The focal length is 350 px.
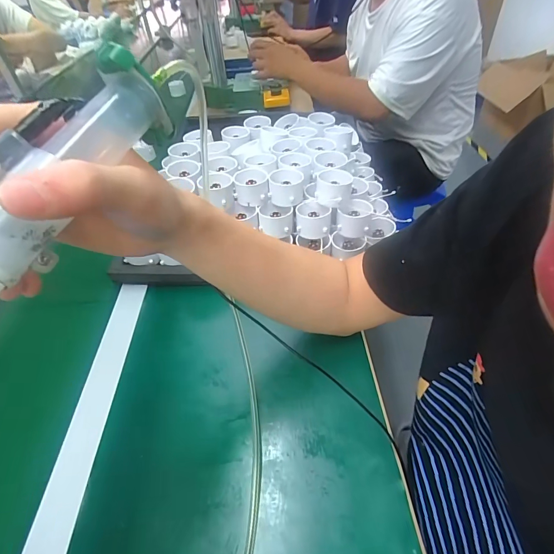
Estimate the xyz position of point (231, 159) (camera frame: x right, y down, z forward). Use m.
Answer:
(-0.072, -0.184, 0.545)

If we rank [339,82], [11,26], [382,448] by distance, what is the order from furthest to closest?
[11,26] → [339,82] → [382,448]

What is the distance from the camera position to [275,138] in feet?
1.94

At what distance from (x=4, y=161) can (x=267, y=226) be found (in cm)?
36.5

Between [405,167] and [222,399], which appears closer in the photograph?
[222,399]

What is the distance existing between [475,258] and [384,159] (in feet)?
2.52

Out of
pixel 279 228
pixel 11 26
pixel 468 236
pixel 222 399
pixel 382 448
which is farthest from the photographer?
pixel 11 26

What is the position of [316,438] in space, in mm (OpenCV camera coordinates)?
(40, 166, 357)

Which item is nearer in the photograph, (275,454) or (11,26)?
(275,454)

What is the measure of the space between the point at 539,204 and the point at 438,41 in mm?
782

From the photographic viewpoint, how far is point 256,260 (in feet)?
0.97

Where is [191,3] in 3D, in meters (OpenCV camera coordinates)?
(-0.220, -0.701, 0.890)

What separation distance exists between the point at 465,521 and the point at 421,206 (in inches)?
42.05

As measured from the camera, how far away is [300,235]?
501mm

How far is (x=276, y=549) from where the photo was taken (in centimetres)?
29.2

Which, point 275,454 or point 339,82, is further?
point 339,82

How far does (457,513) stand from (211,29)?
48.20 inches

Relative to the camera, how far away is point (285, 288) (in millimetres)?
323

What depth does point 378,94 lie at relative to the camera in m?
0.85

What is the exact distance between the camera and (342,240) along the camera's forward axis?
0.51 metres

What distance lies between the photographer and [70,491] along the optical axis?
1.105 ft

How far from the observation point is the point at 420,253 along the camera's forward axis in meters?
0.31
